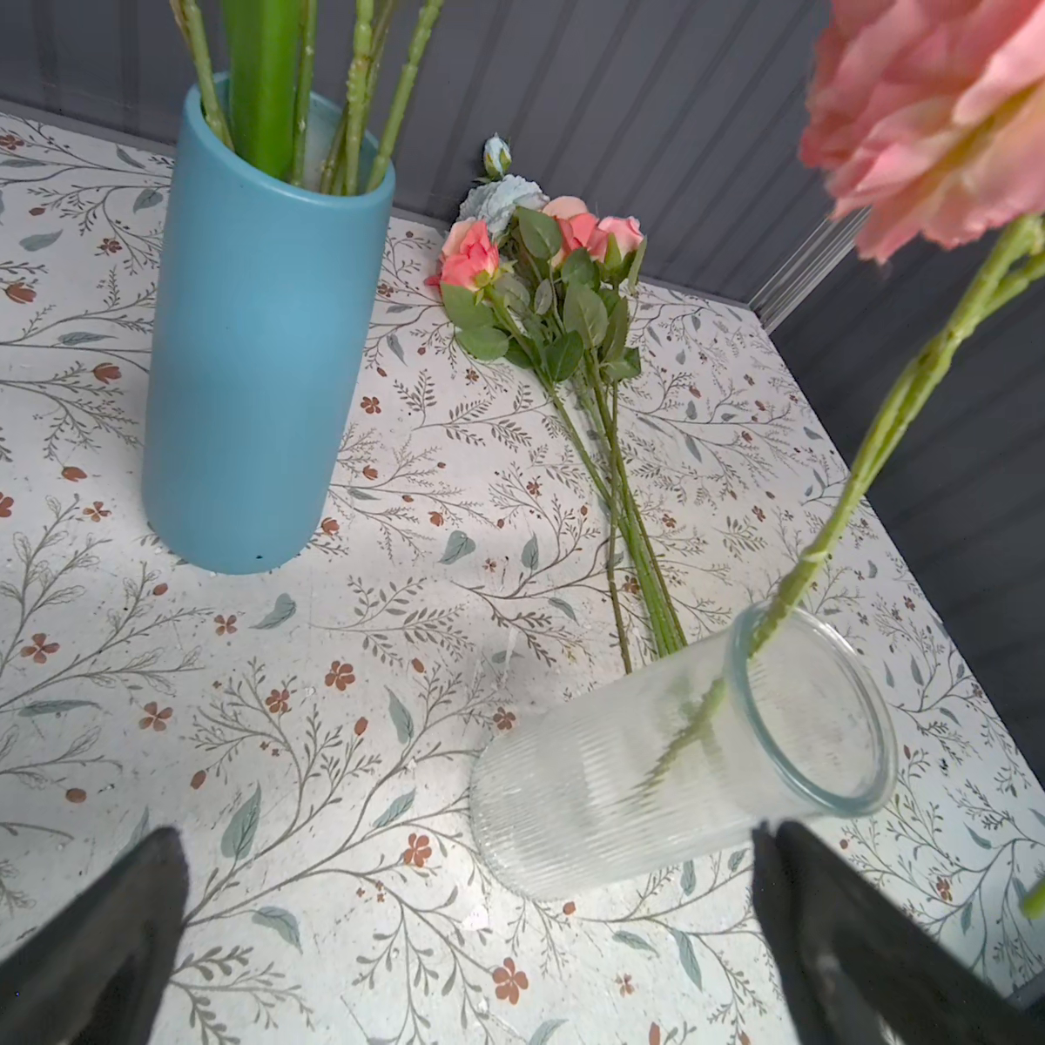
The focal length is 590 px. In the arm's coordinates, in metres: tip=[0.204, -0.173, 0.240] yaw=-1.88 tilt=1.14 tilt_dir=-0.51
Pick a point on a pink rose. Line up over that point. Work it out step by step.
Pink rose: at (987, 111)
Going straight down, the gripper lands at: (267, 940)
Error right in the image ≈ 0.041 m
Error up in the image ≈ 0.080 m
Image right, in the arm's axes = (cos(yaw), sin(yaw)) = (cos(-1.88), sin(-1.88)) = (-0.304, -0.953)
Image up, in the arm's axes = (-sin(yaw), cos(yaw)) = (0.953, -0.304)
Move = error right · image right + error up · image up = 0.041 · (-0.304, -0.953) + 0.080 · (0.953, -0.304) = (0.064, -0.063) m
Target = tip + move = (0.204, -0.173) + (0.064, -0.063) = (0.268, -0.236) m
Length of the move = √(0.064² + (-0.063)²) = 0.090 m
Lined up to begin with (within 0.02 m)? 0.090 ≥ 0.02, so no
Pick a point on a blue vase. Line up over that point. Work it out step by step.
Blue vase: at (267, 252)
Going straight down, the gripper lands at: (267, 940)
Error right in the image ≈ -0.060 m
Error up in the image ≈ 0.170 m
Image right, in the arm's axes = (cos(yaw), sin(yaw)) = (cos(-1.88), sin(-1.88)) = (-0.304, -0.953)
Image up, in the arm's axes = (-sin(yaw), cos(yaw)) = (0.953, -0.304)
Move = error right · image right + error up · image up = -0.060 · (-0.304, -0.953) + 0.170 · (0.953, -0.304) = (0.180, 0.005) m
Target = tip + move = (0.204, -0.173) + (0.180, 0.005) = (0.384, -0.168) m
Length of the move = √(0.180² + 0.005²) = 0.180 m
Lined up to begin with (within 0.02 m)? 0.180 ≥ 0.02, so no
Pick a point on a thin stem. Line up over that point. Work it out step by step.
Thin stem: at (209, 99)
Going straight down, the gripper lands at: (267, 940)
Error right in the image ≈ -0.088 m
Error up in the image ≈ 0.201 m
Image right, in the arm's axes = (cos(yaw), sin(yaw)) = (cos(-1.88), sin(-1.88)) = (-0.304, -0.953)
Image up, in the arm's axes = (-sin(yaw), cos(yaw)) = (0.953, -0.304)
Move = error right · image right + error up · image up = -0.088 · (-0.304, -0.953) + 0.201 · (0.953, -0.304) = (0.218, 0.023) m
Target = tip + move = (0.204, -0.173) + (0.218, 0.023) = (0.422, -0.150) m
Length of the move = √(0.218² + 0.023²) = 0.219 m
Lined up to begin with (within 0.02 m)? 0.219 ≥ 0.02, so no
